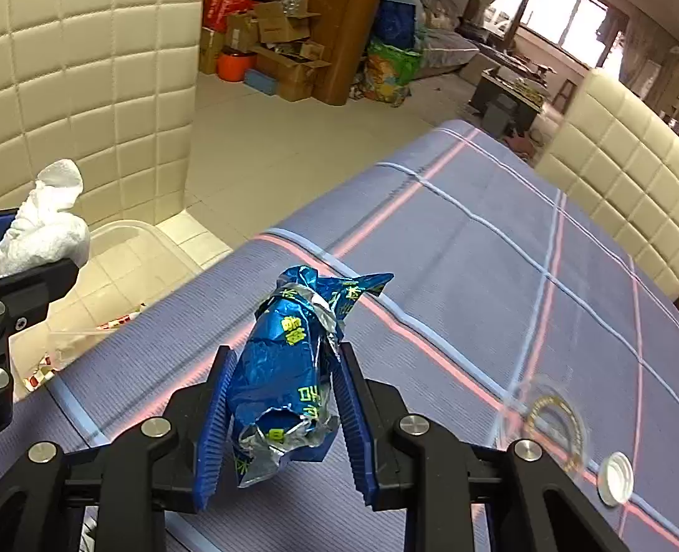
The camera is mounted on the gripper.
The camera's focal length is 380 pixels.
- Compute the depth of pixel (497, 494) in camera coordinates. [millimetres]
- Pixel (497, 494) sits about 69 mm away.
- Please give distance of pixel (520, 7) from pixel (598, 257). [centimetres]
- It comes to 587.3 cm.
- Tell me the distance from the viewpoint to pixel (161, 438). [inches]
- That's 2.7 in.
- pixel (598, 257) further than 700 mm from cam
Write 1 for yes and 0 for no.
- 0
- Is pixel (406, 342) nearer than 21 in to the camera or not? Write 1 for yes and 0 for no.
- 1
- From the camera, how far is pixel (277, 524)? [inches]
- 5.5 in from the camera.
